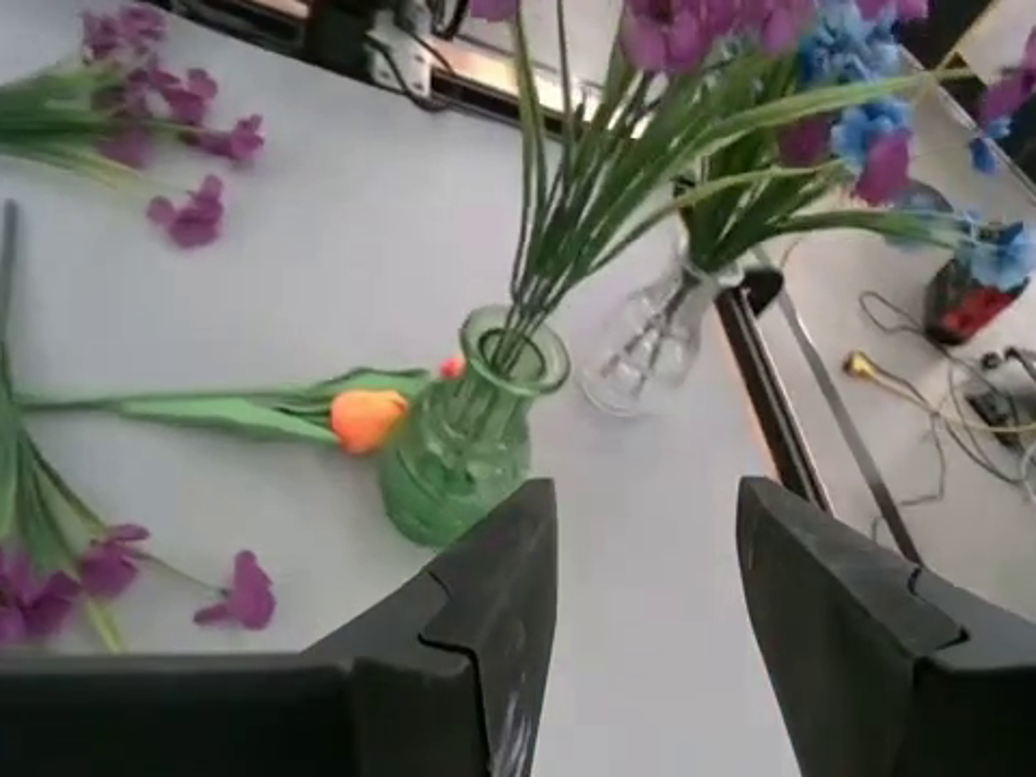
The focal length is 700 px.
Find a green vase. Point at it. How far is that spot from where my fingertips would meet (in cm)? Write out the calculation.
Where the fingertips would meet: at (654, 508), depth ≈ 10.9 cm
Green vase: at (456, 452), depth ≈ 32.8 cm
Forward = object depth − fingertip depth = 32.8 − 10.9 = 21.9 cm
Right of the fingertips ≈ -7.1 cm
Down from the fingertips ≈ 1.1 cm
Straight-line distance = √(forward² + right² + down²) = √(21.9² + (-7.1)² + 1.1²) = 23.0 cm
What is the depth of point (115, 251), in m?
0.409
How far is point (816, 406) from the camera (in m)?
2.414
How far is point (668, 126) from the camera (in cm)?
24.5
